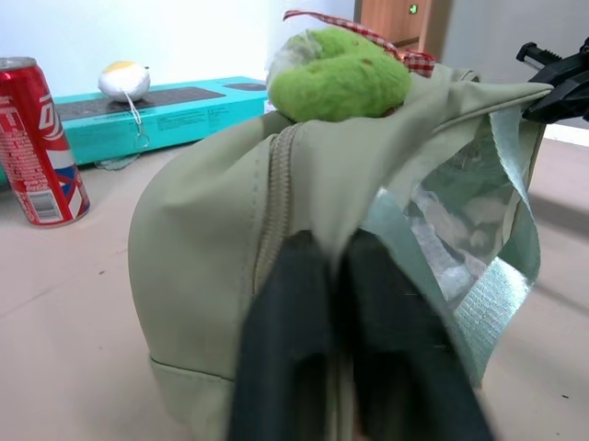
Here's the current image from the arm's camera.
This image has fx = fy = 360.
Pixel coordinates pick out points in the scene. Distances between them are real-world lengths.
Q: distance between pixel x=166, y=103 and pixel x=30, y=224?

approx. 23.0 cm

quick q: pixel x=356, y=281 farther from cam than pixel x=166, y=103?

no

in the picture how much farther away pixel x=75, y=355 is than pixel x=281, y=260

approx. 13.1 cm

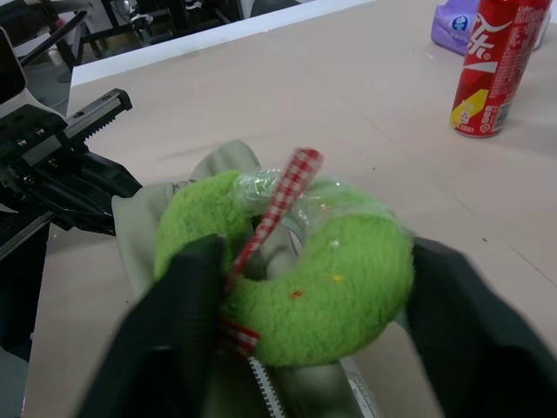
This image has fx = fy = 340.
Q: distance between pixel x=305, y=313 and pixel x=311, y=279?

approx. 0.8 cm

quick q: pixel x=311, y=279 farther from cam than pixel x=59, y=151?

no

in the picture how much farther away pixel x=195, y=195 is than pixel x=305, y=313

approx. 2.9 cm

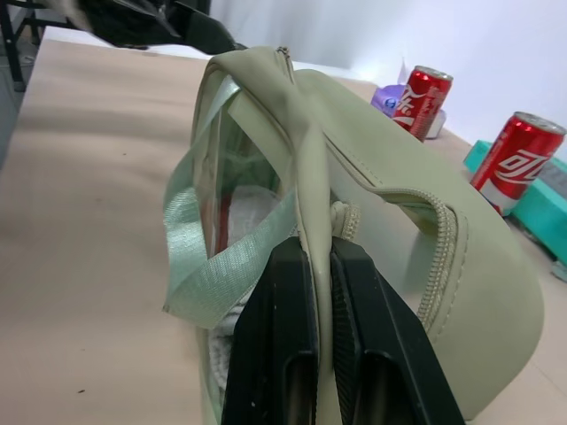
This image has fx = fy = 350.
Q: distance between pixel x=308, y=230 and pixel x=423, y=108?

approx. 44.8 cm

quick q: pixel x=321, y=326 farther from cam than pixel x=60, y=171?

no

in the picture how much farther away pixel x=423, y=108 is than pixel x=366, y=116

approx. 32.9 cm

